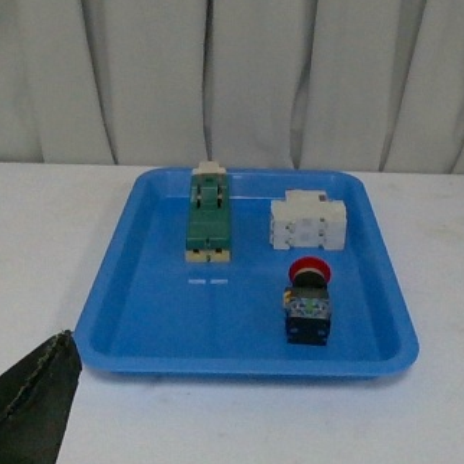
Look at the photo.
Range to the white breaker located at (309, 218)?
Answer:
580 millimeters
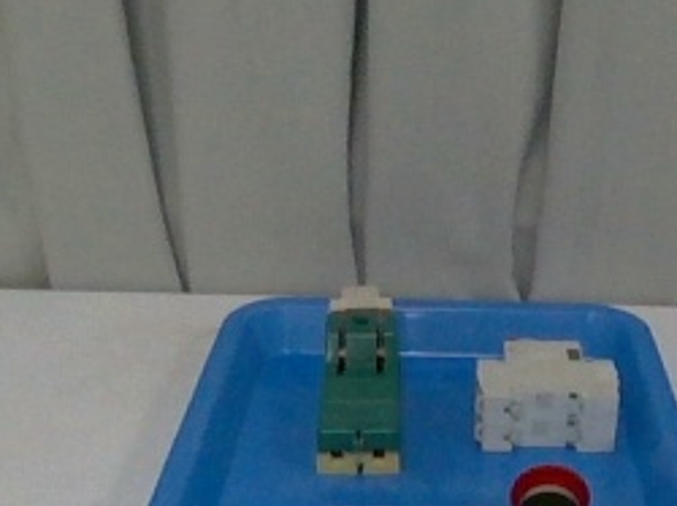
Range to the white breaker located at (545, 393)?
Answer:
582 millimeters
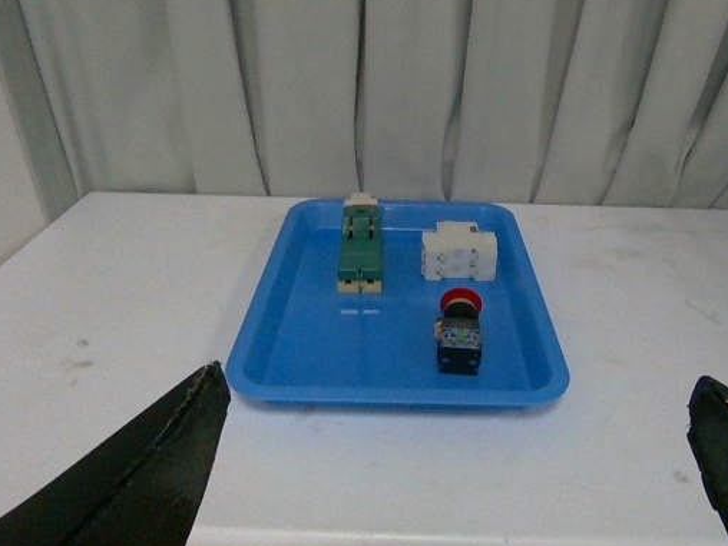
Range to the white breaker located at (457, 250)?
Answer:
582 millimeters
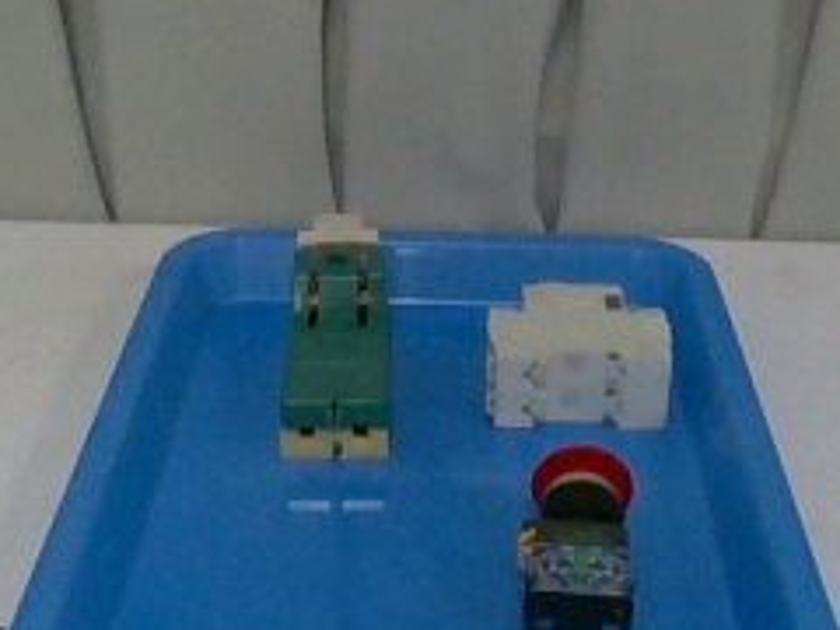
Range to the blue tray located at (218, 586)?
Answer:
507 millimeters
